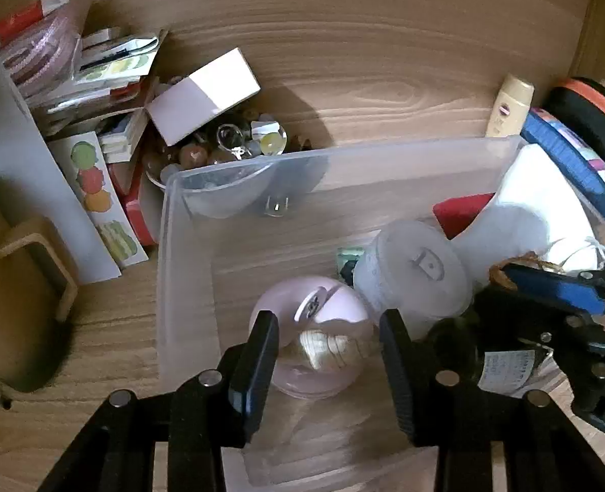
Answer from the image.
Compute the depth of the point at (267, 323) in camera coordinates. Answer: Approx. 4.2 in
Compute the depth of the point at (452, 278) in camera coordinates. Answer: Approx. 6.0 in
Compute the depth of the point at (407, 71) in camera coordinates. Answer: Approx. 10.0 in
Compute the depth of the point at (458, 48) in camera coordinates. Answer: Approx. 9.4 in
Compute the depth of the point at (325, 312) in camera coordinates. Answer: Approx. 5.3 in
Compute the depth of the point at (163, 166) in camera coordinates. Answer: Approx. 7.4 in
